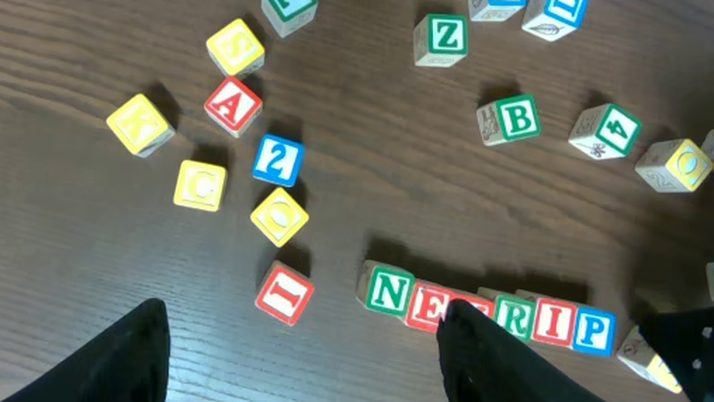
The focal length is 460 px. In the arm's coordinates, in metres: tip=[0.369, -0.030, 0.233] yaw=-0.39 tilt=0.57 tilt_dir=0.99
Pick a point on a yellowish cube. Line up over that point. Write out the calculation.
Yellowish cube: pixel (144, 130)
Where the gripper would land: (260, 244)
Error right in the picture ≈ -0.079 m
Error up in the picture ≈ 0.078 m
Picture right, in the arm's axes = (cos(yaw), sin(yaw)) = (cos(-0.39), sin(-0.39)) = (0.925, -0.380)
Picture up, in the arm's axes = (-sin(yaw), cos(yaw)) = (0.380, 0.925)
Move = error right * picture right + error up * picture up = -0.079 * (0.925, -0.380) + 0.078 * (0.380, 0.925) = (-0.043, 0.102) m
Goal = tip + move = (0.369, -0.030) + (-0.043, 0.102) = (0.326, 0.072) m
Length of the move = sqrt((-0.043)^2 + 0.102^2) = 0.111 m
Lined up already (within 0.02 m)? 0.111 >= 0.02, so no
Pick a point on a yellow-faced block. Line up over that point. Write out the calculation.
Yellow-faced block: pixel (280, 218)
Where the gripper would land: (260, 244)
Error right in the picture ≈ 0.012 m
Error up in the picture ≈ 0.020 m
Picture right, in the arm's axes = (cos(yaw), sin(yaw)) = (cos(-0.39), sin(-0.39)) = (0.925, -0.380)
Picture up, in the arm's axes = (-sin(yaw), cos(yaw)) = (0.380, 0.925)
Move = error right * picture right + error up * picture up = 0.012 * (0.925, -0.380) + 0.020 * (0.380, 0.925) = (0.019, 0.014) m
Goal = tip + move = (0.369, -0.030) + (0.019, 0.014) = (0.388, -0.016) m
Length of the move = sqrt(0.019^2 + 0.014^2) = 0.024 m
Lined up already (within 0.02 m)? 0.024 >= 0.02, so no
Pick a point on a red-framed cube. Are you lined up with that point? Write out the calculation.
Red-framed cube: pixel (234, 106)
Where the gripper would land: (260, 244)
Error right in the picture ≈ -0.021 m
Error up in the picture ≈ 0.095 m
Picture right, in the arm's axes = (cos(yaw), sin(yaw)) = (cos(-0.39), sin(-0.39)) = (0.925, -0.380)
Picture up, in the arm's axes = (-sin(yaw), cos(yaw)) = (0.380, 0.925)
Move = error right * picture right + error up * picture up = -0.021 * (0.925, -0.380) + 0.095 * (0.380, 0.925) = (0.017, 0.096) m
Goal = tip + move = (0.369, -0.030) + (0.017, 0.096) = (0.386, 0.066) m
Length of the move = sqrt(0.017^2 + 0.096^2) = 0.097 m
Lined up (within 0.02 m)? 0.097 >= 0.02, so no
